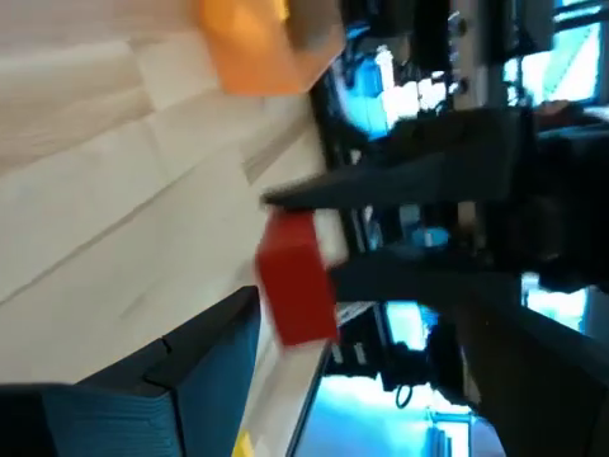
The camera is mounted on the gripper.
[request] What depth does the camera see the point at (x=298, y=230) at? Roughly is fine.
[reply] 12 centimeters
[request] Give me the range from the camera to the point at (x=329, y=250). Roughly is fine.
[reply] 55 centimeters
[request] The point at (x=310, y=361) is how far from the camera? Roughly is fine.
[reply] 47 centimeters
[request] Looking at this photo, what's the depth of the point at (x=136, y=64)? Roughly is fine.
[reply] 26 centimeters
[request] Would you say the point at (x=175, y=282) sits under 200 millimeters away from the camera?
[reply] no
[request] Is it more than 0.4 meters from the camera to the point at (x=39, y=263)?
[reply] no
